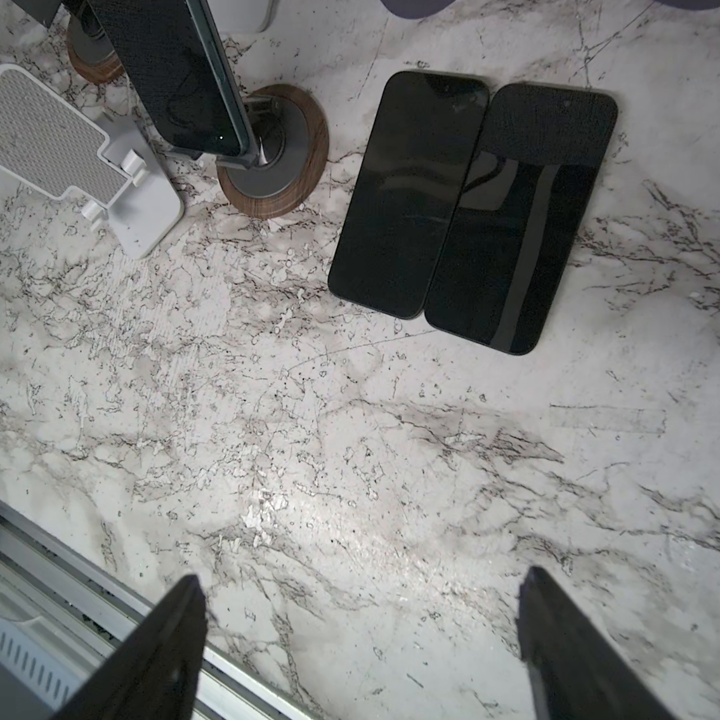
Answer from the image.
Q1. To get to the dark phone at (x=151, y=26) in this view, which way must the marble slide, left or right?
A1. left

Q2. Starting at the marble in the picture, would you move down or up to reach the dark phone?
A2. up

